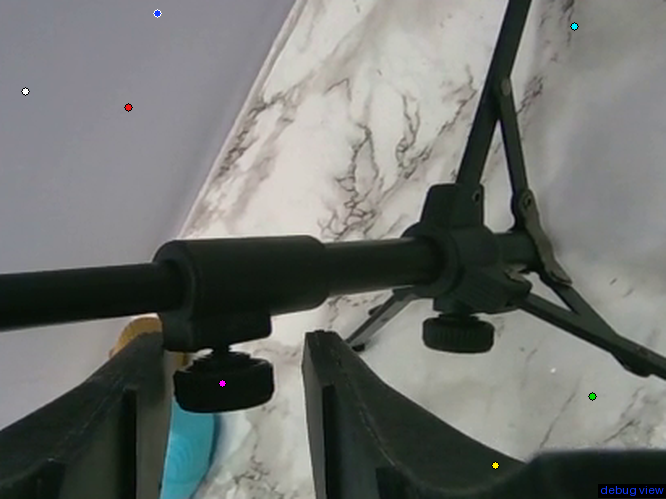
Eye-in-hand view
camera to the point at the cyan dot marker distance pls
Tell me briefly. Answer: 23.1 cm, roughly.
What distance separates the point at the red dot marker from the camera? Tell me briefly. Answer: Roughly 32.9 cm.
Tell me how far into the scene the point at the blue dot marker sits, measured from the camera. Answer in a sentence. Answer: It's roughly 29.8 cm from the lens.
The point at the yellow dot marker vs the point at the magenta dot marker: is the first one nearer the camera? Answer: yes
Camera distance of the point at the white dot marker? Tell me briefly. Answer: 28.8 cm.
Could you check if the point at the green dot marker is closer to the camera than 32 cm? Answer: yes
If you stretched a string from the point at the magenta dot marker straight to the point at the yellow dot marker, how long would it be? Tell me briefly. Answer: Estimated: 7.1 cm.
